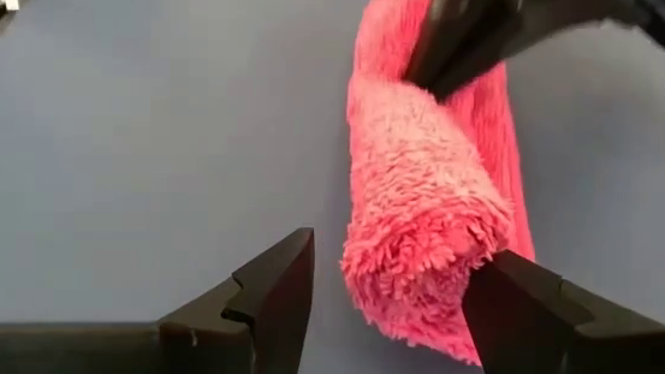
Along the camera's viewing axis, the point at [542, 339] is 0.063 m out.
Looking at the point at [255, 110] and the point at [579, 160], the one further back is the point at [255, 110].
The point at [89, 307] appears at a camera distance of 0.144 m.
The camera is separated from the point at [226, 100] by 0.201 m.
The camera is separated from the point at [42, 167] by 0.183 m.
Between the point at [226, 100] and the point at [250, 107], the distance is 0.014 m.
